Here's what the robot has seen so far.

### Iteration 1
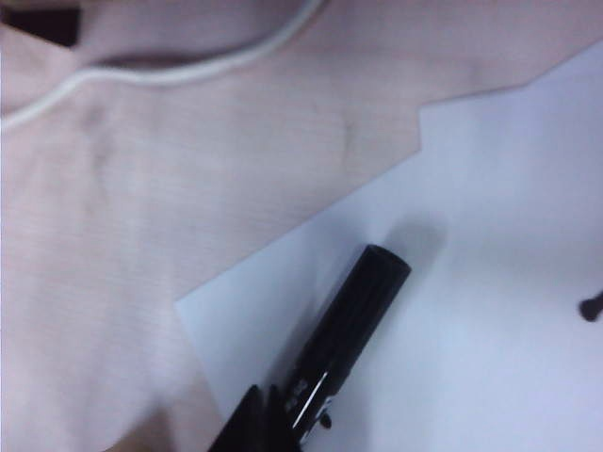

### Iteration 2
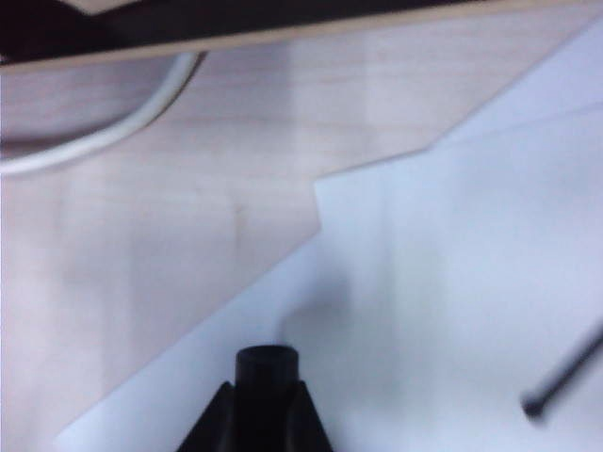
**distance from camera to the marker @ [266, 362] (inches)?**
around 3.6 in

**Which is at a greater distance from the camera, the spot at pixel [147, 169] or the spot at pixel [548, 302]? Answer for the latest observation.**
the spot at pixel [147, 169]

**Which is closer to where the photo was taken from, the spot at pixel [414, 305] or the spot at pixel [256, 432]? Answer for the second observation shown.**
the spot at pixel [256, 432]

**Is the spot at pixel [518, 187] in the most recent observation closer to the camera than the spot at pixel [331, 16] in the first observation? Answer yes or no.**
yes

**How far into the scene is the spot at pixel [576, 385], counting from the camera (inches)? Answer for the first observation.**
around 4.5 in

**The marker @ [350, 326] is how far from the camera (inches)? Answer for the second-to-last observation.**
around 5.0 in

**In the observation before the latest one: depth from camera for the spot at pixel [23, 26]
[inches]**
around 6.7 in

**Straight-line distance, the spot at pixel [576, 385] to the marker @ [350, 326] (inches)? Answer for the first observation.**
around 2.4 in

